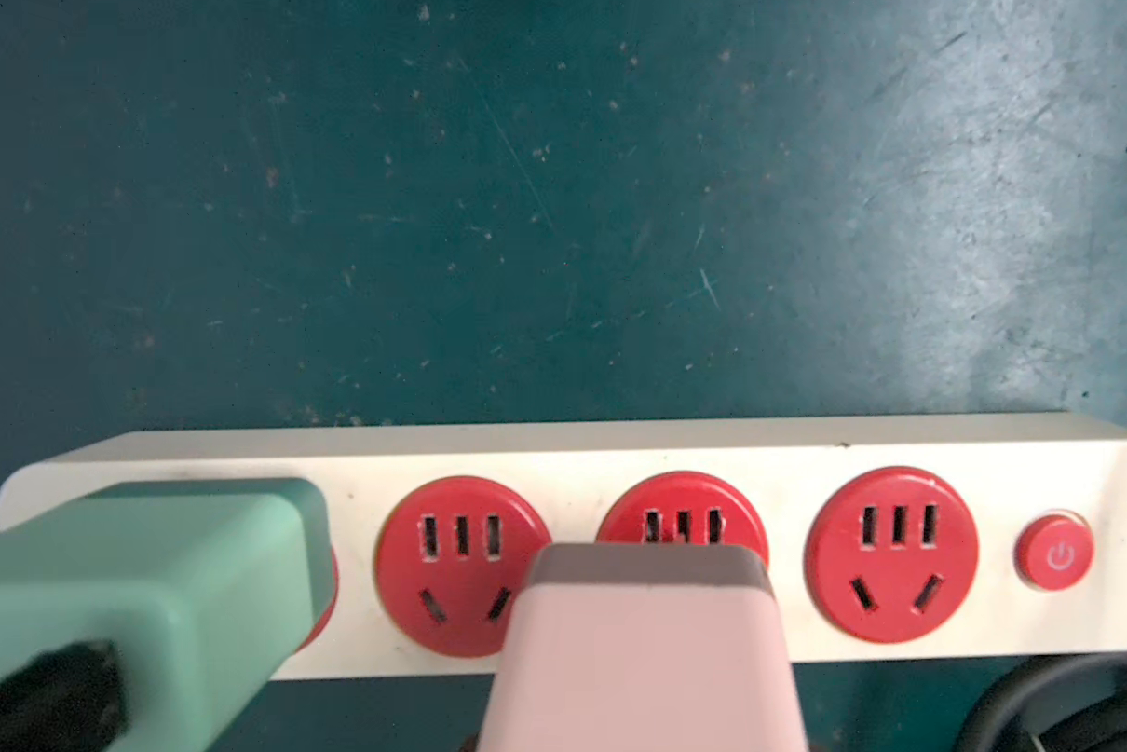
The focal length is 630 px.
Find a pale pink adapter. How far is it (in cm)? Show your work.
Location: (644, 747)
Opposite edges: (479, 741), (806, 741)
Span in the image = 806 - 479 = 327 px
Actual span ≈ 3.8 cm
Distance = focal length × actual span / span in the image = 630 × 3.8 / 327 = 7.3 cm
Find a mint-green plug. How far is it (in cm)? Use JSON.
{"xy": [191, 572], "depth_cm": 8.4}
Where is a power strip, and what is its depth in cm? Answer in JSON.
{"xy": [1048, 475], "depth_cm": 13.3}
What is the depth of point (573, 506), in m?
0.130
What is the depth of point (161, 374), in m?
0.147
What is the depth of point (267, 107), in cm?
13.9
